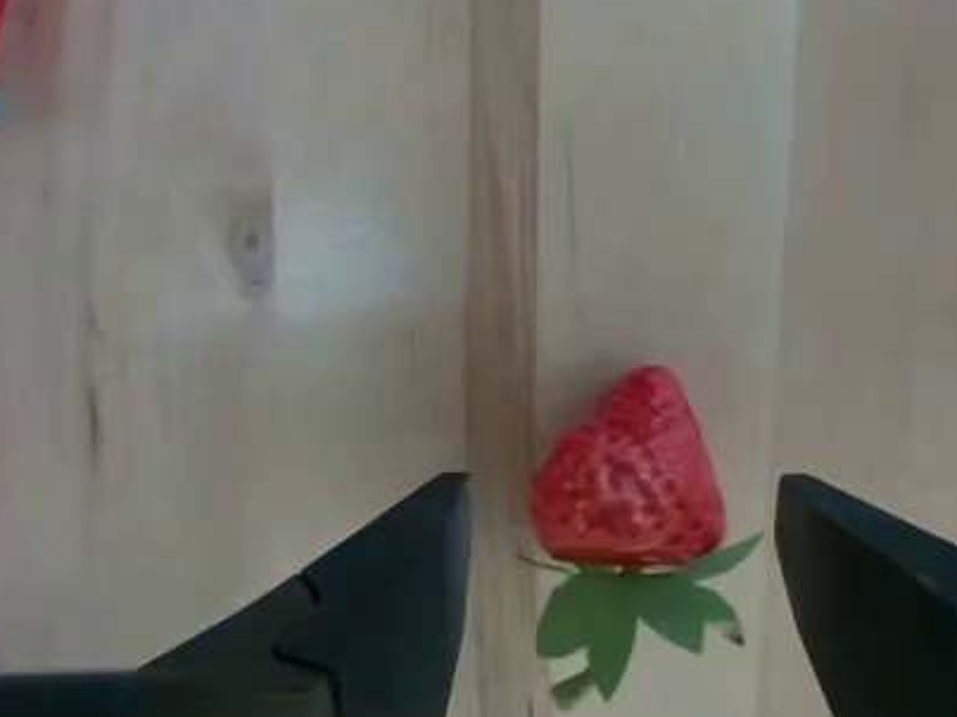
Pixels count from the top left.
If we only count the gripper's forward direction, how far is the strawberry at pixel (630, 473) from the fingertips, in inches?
0.4
